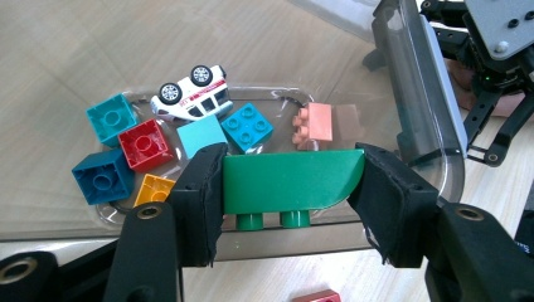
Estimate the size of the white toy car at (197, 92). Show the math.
Physical size ≈ 6.0 cm
Endpoints: (150, 102), (226, 86)
Size in the image = √((226 - 150)² + (102 - 86)²) = 78 px
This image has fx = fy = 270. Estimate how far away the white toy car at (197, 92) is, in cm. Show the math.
Distance from the camera = focal length × physical size / size in the image = 270 × 6.0 / 78 = 20.8 cm
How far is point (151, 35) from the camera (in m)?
0.281
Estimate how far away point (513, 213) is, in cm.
24.1
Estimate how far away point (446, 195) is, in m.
0.109
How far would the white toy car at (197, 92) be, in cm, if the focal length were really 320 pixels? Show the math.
Distance from the camera = focal length × physical size / size in the image = 320 × 6.0 / 78 = 24.6 cm
